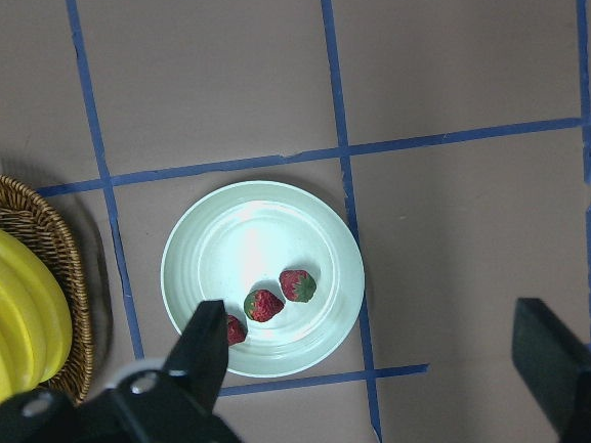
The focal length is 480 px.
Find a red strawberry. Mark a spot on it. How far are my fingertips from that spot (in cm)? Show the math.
Where the fingertips would meet: pixel (369, 311), depth ≈ 15.9 cm
Red strawberry: pixel (298, 283), depth ≈ 45.7 cm
Ahead = object depth - fingertip depth = 45.7 - 15.9 = 29.8 cm
Right of the fingertips ≈ -4.6 cm
Down from the fingertips ≈ 4.6 cm
Distance = √(ahead² + right² + down²) = √(29.8² + (-4.6)² + 4.6²) = 30.5 cm
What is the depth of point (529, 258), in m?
0.49
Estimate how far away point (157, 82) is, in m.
0.46
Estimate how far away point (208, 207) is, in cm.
46.4
